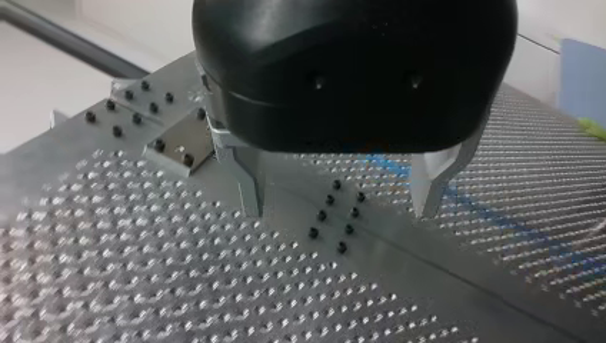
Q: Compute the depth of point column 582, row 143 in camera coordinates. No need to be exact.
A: Approx. 89 cm.
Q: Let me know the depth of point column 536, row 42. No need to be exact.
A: Approx. 135 cm.
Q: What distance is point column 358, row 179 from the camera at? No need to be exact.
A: Approx. 51 cm.
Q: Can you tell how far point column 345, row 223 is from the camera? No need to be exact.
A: Approx. 44 cm.
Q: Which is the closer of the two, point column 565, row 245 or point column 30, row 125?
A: Point column 565, row 245.
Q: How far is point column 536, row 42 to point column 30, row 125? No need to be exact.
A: Approx. 163 cm.
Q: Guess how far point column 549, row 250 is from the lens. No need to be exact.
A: Approx. 54 cm.
